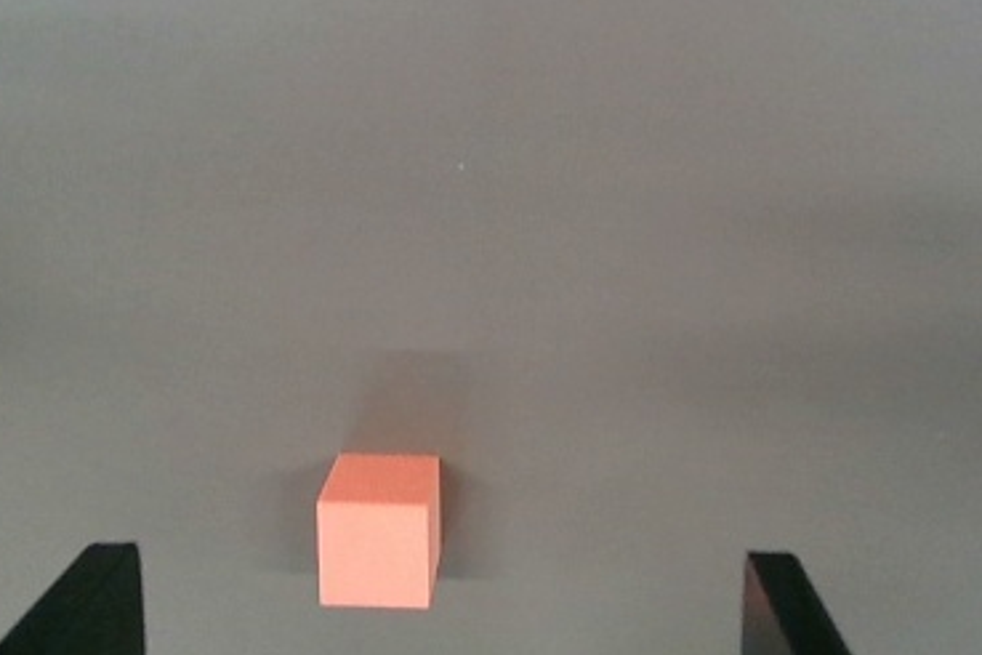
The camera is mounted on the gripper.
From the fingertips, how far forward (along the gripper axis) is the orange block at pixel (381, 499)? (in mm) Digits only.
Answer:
388
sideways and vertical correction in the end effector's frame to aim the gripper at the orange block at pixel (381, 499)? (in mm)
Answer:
left by 62, then down by 153
